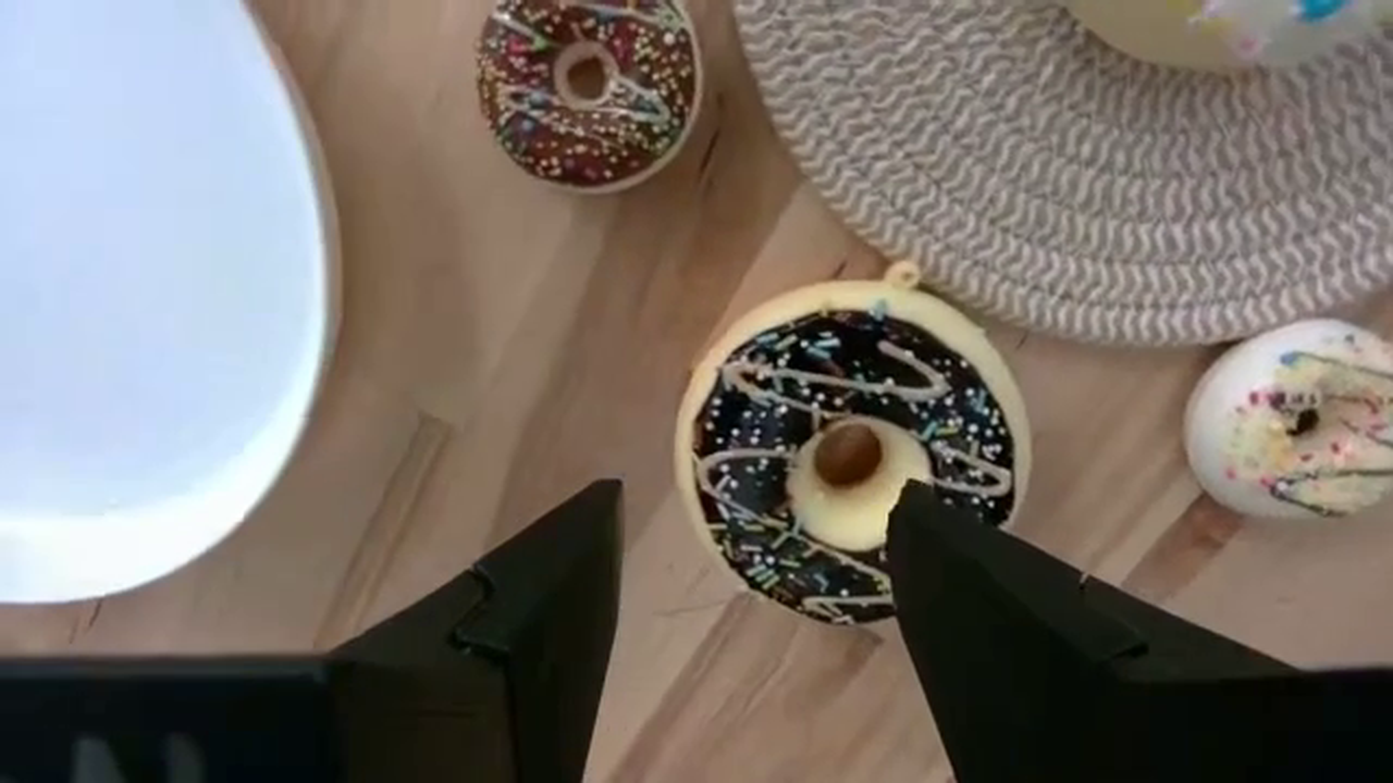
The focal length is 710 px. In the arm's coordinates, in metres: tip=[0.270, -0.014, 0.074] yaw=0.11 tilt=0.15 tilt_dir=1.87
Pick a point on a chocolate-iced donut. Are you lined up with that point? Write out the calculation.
Chocolate-iced donut: at (856, 460)
Where the gripper would land: (755, 443)
Error right in the picture ≈ 0.025 m
Error up in the picture ≈ -0.009 m
Picture right, in the arm's axes = (cos(yaw), sin(yaw)) = (cos(0.11), sin(0.11)) = (0.994, 0.110)
Picture up, in the arm's axes = (-sin(yaw), cos(yaw)) = (-0.110, 0.994)
Move = error right × picture right + error up × picture up = 0.025 × (0.994, 0.110) + (-0.009) × (-0.110, 0.994) = (0.026, -0.006) m
New position = tip + move = (0.270, -0.014) + (0.026, -0.006) = (0.296, -0.020) m
Length of the move = √(0.026² + (-0.006)²) = 0.027 m
Lined up (within 0.02 m)? 0.027 ≥ 0.02, so no
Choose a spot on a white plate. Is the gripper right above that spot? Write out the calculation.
White plate: at (131, 283)
Where the gripper would land: (755, 443)
Error right in the picture ≈ -0.141 m
Error up in the picture ≈ 0.035 m
Picture right, in the arm's axes = (cos(yaw), sin(yaw)) = (cos(0.11), sin(0.11)) = (0.994, 0.110)
Picture up, in the arm's axes = (-sin(yaw), cos(yaw)) = (-0.110, 0.994)
Move = error right × picture right + error up × picture up = -0.141 × (0.994, 0.110) + 0.035 × (-0.110, 0.994) = (-0.144, 0.019) m
New position = tip + move = (0.270, -0.014) + (-0.144, 0.019) = (0.126, 0.005) m
Length of the move = √((-0.144)² + 0.019²) = 0.145 m
Lined up (within 0.02 m)? 0.145 ≥ 0.02, so no
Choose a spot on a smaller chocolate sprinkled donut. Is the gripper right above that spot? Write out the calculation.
Smaller chocolate sprinkled donut: at (588, 81)
Where the gripper would land: (755, 443)
Error right in the picture ≈ -0.035 m
Error up in the picture ≈ 0.076 m
Picture right, in the arm's axes = (cos(yaw), sin(yaw)) = (cos(0.11), sin(0.11)) = (0.994, 0.110)
Picture up, in the arm's axes = (-sin(yaw), cos(yaw)) = (-0.110, 0.994)
Move = error right × picture right + error up × picture up = -0.035 × (0.994, 0.110) + 0.076 × (-0.110, 0.994) = (-0.043, 0.072) m
New position = tip + move = (0.270, -0.014) + (-0.043, 0.072) = (0.227, 0.058) m
Length of the move = √((-0.043)² + 0.072²) = 0.084 m
Lined up (within 0.02 m)? 0.084 ≥ 0.02, so no
